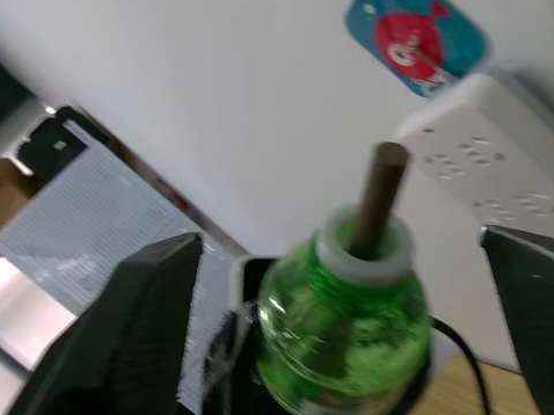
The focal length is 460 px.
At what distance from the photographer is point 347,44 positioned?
0.29 meters

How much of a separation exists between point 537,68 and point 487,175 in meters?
0.06

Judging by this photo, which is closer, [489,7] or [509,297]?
[509,297]

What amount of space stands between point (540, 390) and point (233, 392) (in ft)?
0.36

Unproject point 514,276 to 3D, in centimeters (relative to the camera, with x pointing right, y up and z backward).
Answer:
(4.8, -1.4, -8.8)

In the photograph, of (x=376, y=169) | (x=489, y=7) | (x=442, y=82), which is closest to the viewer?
(x=376, y=169)

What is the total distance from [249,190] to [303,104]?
16.58 inches

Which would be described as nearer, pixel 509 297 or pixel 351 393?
pixel 509 297

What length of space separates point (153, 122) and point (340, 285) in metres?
0.87

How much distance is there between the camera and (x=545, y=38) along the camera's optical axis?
18.9cm

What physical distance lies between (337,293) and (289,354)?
0.03 m

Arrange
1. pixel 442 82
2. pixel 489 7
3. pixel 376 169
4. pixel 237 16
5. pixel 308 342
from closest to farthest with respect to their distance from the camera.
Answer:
pixel 376 169 → pixel 308 342 → pixel 489 7 → pixel 442 82 → pixel 237 16

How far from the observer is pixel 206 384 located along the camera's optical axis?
0.565 feet

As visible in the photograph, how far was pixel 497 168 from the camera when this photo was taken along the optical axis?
225 mm

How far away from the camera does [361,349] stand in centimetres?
10.8

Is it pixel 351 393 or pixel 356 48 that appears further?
pixel 356 48

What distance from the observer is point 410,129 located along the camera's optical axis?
0.26 meters

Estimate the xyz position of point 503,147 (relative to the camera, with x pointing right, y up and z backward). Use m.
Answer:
(0.110, 0.029, -0.211)

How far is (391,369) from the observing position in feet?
0.36

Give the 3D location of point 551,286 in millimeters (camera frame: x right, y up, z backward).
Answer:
(47, -14, -74)

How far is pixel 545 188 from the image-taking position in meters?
0.21

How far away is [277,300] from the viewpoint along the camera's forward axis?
0.385 ft

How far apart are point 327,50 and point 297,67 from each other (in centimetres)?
5.3
